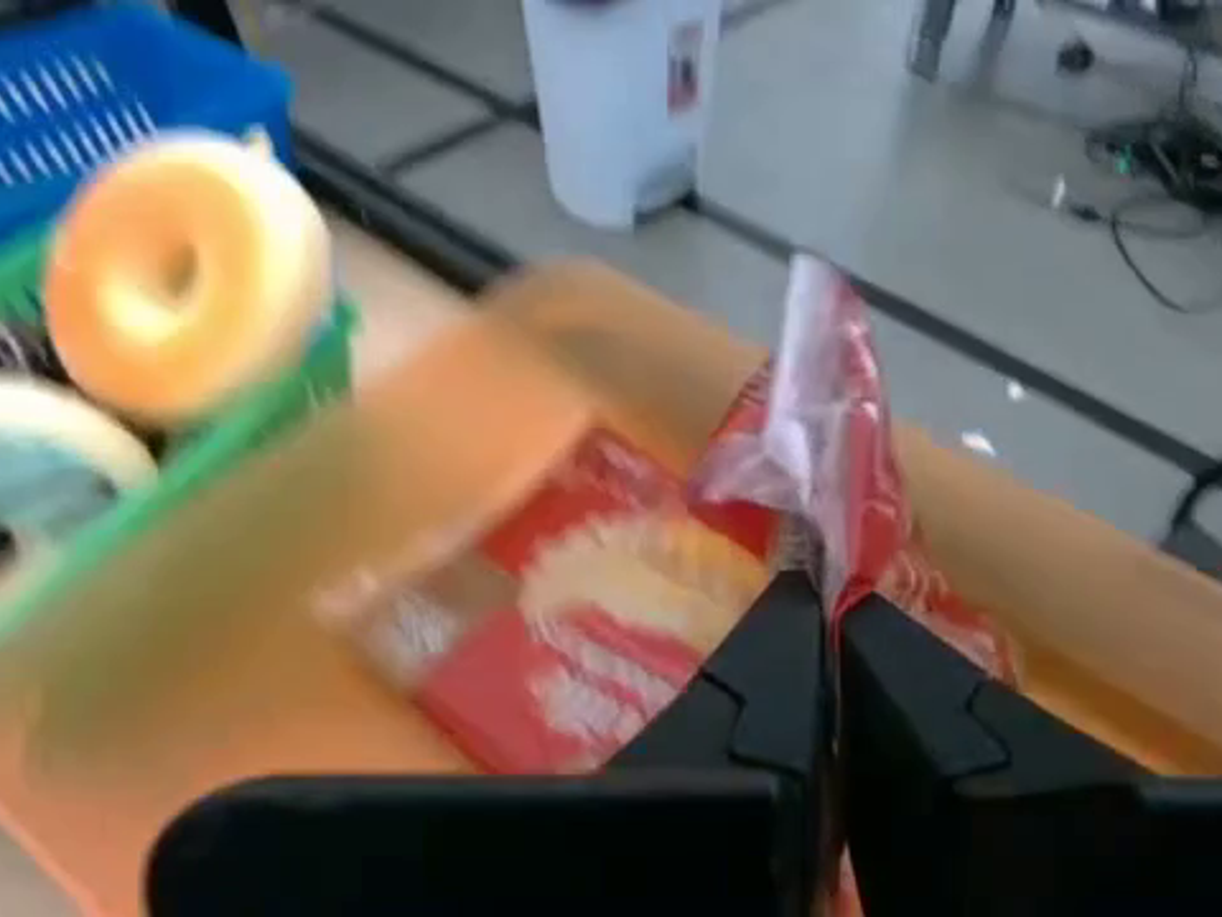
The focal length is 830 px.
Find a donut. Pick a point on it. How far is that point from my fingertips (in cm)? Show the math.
Where the fingertips would meet: pixel (812, 604), depth ≈ 10.9 cm
Donut: pixel (187, 276), depth ≈ 23.2 cm
Ahead = object depth - fingertip depth = 23.2 - 10.9 = 12.3 cm
Right of the fingertips ≈ -16.5 cm
Down from the fingertips ≈ -7.2 cm
Straight-line distance = √(ahead² + right² + down²) = √(12.3² + (-16.5)² + (-7.2)²) = 21.8 cm
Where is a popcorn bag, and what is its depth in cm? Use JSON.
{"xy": [543, 627], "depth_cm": 22.6}
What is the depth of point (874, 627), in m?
0.09
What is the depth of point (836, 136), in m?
2.13
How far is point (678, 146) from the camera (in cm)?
174.3
